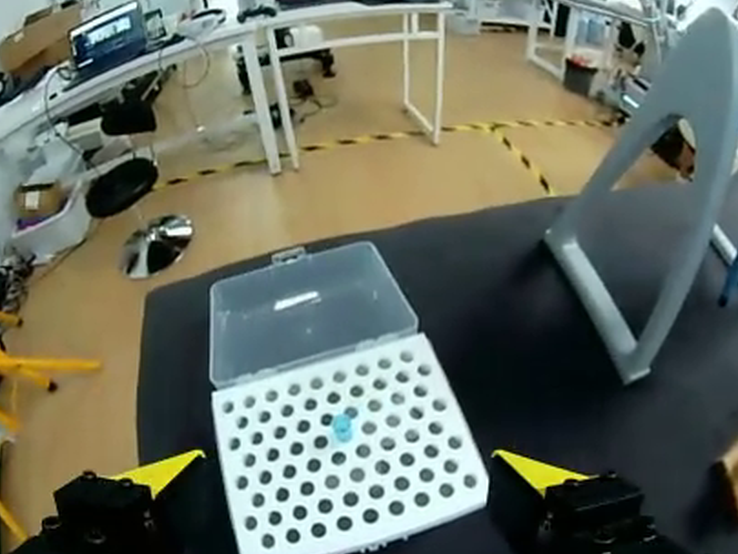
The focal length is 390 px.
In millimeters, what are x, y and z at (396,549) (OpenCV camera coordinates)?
(20, 168, 197)

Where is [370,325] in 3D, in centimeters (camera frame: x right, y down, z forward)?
(0.1, 3.5, 27.9)

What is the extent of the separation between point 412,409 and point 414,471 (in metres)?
0.034

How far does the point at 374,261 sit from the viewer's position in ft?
0.979

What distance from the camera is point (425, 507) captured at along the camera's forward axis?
0.160 meters

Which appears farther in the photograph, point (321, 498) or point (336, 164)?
point (336, 164)

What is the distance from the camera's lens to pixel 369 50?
9.770ft

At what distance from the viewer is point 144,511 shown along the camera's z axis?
64 mm

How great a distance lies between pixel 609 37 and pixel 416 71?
271.7 cm

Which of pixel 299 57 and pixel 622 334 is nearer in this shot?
pixel 622 334

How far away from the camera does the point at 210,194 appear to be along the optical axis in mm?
1712

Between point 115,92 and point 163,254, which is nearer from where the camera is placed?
point 163,254

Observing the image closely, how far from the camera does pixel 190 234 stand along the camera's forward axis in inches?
59.70

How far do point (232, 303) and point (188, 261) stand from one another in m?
1.300

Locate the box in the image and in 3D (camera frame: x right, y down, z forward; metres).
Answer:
[310, 498], at (-0.027, 0.106, 0.163)

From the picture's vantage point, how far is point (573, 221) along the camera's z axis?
0.316 meters

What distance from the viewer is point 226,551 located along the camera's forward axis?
0.192 metres

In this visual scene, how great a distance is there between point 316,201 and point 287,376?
4.804ft
